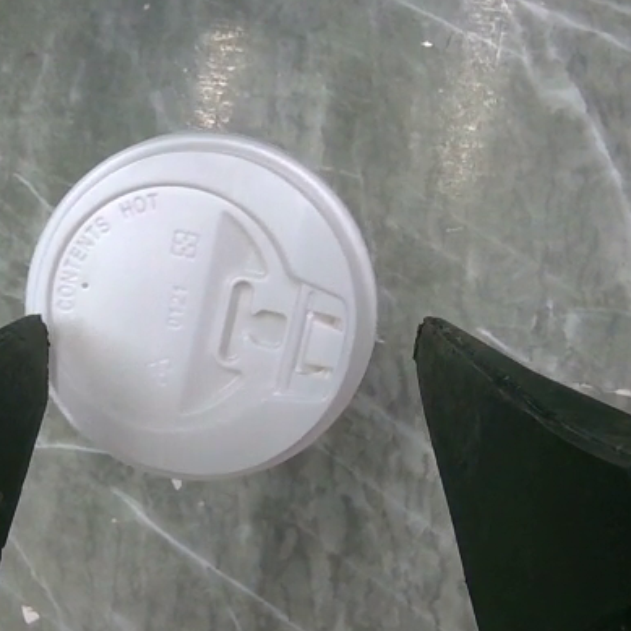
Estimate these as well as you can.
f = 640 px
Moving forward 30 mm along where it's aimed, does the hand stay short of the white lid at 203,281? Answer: No
